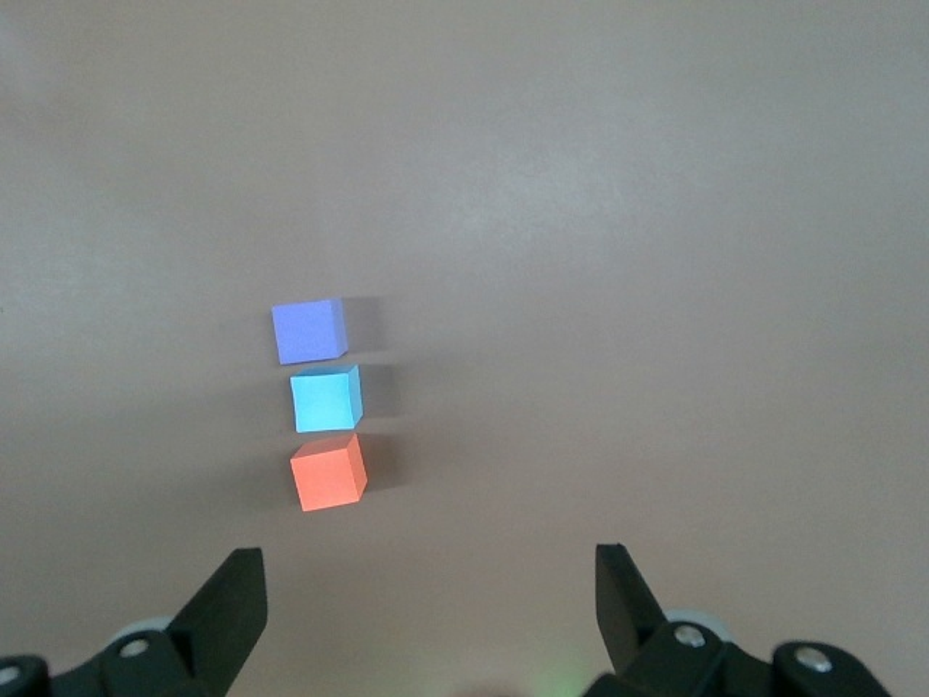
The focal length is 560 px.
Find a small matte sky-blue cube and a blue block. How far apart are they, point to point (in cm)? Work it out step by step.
Small matte sky-blue cube: pixel (327, 392), depth: about 58.9 cm
Blue block: pixel (308, 327), depth: about 57.3 cm
Gap in the image plane: about 6.9 cm
Depth gap = 58.9 - 57.3 = 1.6 cm
Distance = sqrt(gap in the image plane^2 + depth gap^2) = sqrt(6.9^2 + 1.6^2) = 7.1 cm
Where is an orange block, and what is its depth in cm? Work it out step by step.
Pixel: (330, 475)
Edges: (295, 481), (362, 464)
Size in pixels = sqrt((362 - 295)^2 + (481 - 464)^2) = 69 px
Real size: about 7.3 cm
Depth = focal length * real size / size in pixels = 560 * 7.3 / 69 = 59.2 cm
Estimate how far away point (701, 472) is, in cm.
66.9
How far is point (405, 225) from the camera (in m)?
0.621
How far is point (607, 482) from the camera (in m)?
0.670
